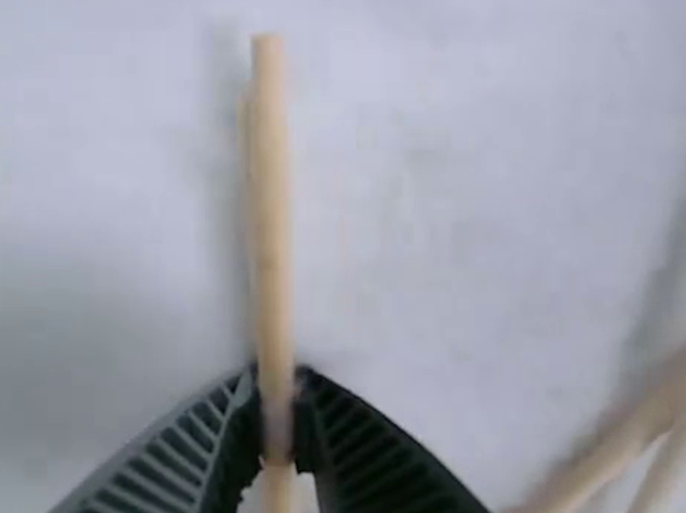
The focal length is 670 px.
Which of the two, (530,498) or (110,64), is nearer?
(110,64)

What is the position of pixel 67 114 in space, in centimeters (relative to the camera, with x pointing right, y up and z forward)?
(-4.9, 2.5, 11.7)

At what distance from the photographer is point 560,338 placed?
141mm

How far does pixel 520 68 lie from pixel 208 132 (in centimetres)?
5.6

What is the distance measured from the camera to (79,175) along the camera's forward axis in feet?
0.40

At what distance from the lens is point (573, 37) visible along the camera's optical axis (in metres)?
0.12

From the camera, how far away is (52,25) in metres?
0.11

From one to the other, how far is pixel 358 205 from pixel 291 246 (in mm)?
15

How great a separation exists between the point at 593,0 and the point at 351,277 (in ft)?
0.21

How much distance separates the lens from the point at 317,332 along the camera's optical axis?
0.14m

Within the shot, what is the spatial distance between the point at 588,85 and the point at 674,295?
48mm

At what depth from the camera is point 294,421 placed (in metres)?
0.13

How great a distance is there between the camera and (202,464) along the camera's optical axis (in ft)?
0.33

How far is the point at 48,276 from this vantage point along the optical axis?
129 mm

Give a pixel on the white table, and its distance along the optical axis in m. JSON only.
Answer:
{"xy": [28, 180], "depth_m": 0.121}

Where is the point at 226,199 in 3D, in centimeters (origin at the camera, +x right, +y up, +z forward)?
(-2.2, 1.1, 12.5)
